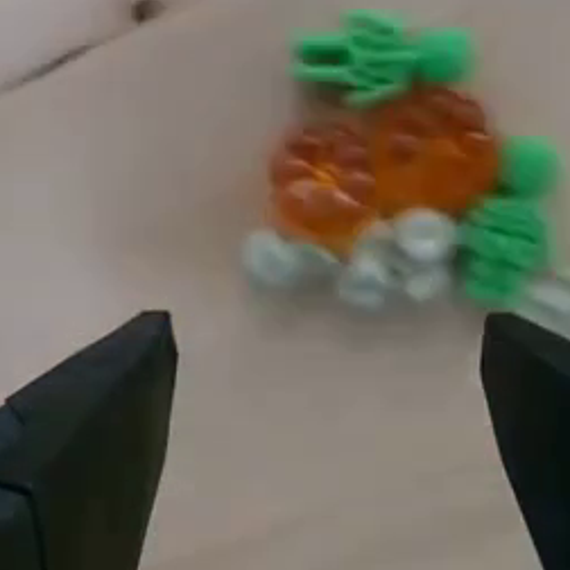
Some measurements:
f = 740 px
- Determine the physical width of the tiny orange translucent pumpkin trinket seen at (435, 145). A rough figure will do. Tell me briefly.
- Roughly 1 inch.
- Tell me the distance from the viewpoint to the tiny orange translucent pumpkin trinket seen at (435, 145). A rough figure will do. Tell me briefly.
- About 6 inches.
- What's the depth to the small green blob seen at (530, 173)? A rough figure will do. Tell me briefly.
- Its depth is about 6 inches.
